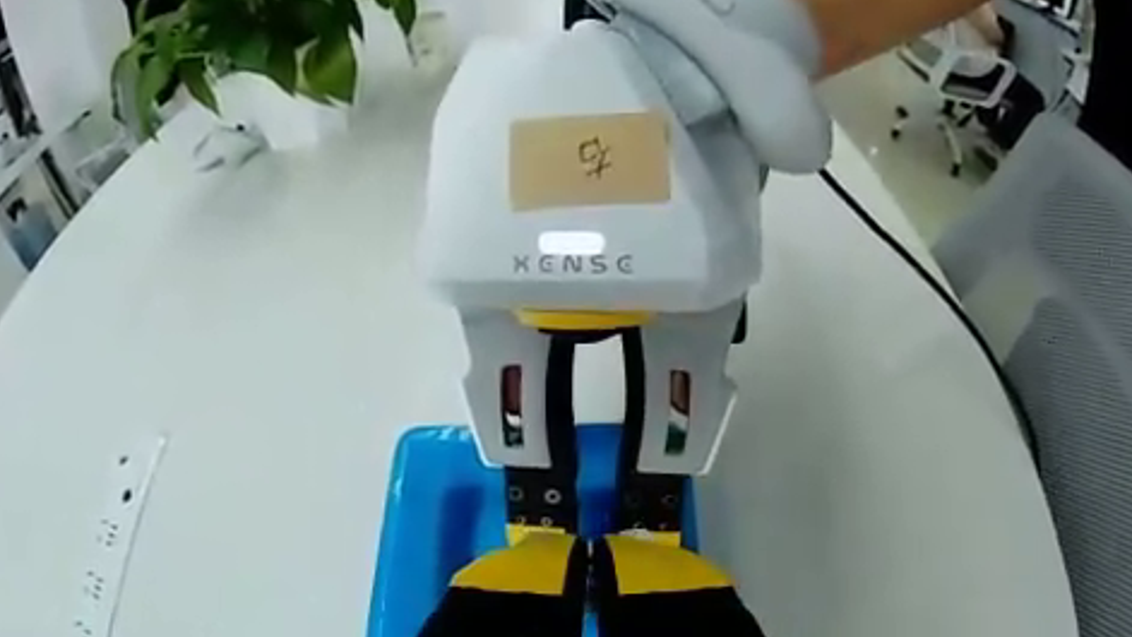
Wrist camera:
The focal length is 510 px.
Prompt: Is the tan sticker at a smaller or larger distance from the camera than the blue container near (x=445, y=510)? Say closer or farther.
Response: closer

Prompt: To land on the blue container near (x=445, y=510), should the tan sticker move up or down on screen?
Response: down

